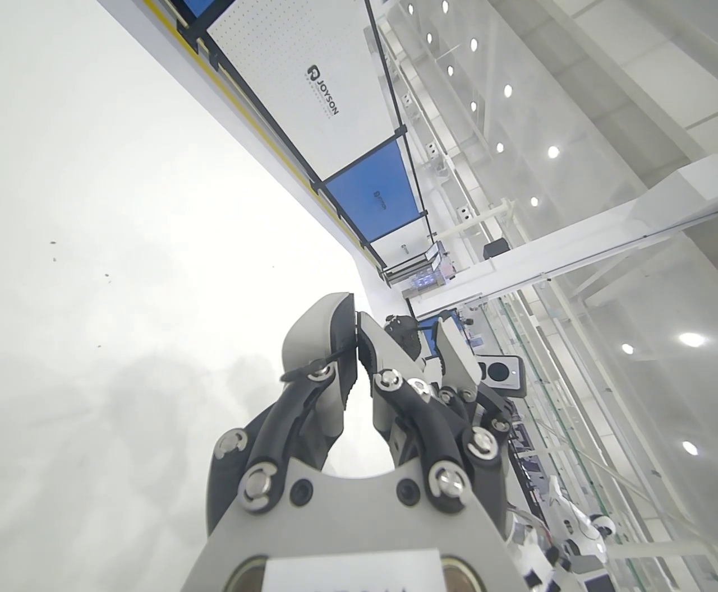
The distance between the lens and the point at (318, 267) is 504 mm.
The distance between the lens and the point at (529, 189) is 4442 mm.
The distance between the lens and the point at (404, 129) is 2184 mm.
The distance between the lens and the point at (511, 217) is 4801 mm.
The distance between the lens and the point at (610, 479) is 4208 mm.
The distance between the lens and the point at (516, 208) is 4883 mm.
